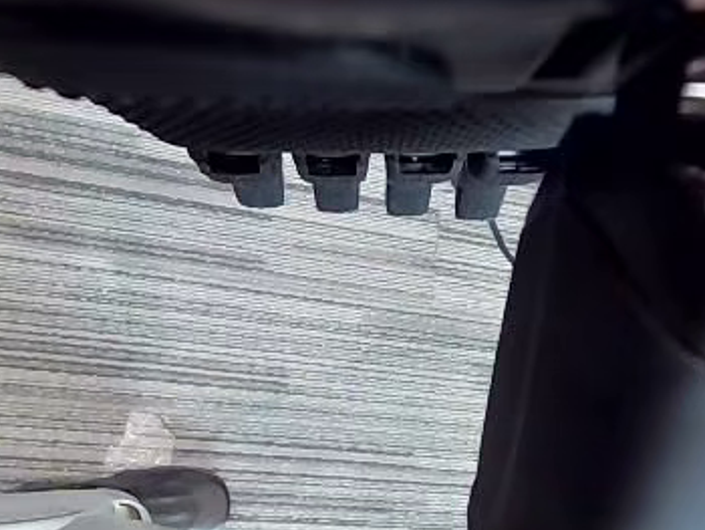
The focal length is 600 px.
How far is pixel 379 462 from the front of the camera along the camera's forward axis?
1.981 feet

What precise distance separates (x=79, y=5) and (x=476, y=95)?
0.036 metres

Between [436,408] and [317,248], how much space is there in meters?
0.209

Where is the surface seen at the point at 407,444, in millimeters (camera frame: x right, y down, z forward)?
(58, 186, 613)

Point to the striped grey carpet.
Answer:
(13, 317)

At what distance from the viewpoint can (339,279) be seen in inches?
24.69

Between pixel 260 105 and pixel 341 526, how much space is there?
0.590 metres

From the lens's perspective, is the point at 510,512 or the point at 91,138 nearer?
the point at 510,512

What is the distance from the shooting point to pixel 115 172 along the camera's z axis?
594 millimetres

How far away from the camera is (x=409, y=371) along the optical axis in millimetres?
626

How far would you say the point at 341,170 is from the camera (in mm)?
140

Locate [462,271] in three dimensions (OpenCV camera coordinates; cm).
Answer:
(12.2, 0.7, 66.0)

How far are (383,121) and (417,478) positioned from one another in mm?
595

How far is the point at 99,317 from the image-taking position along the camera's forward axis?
0.570 metres

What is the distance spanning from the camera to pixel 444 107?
0.062 metres

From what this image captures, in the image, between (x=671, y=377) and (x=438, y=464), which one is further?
(x=438, y=464)

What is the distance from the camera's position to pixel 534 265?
0.197 feet
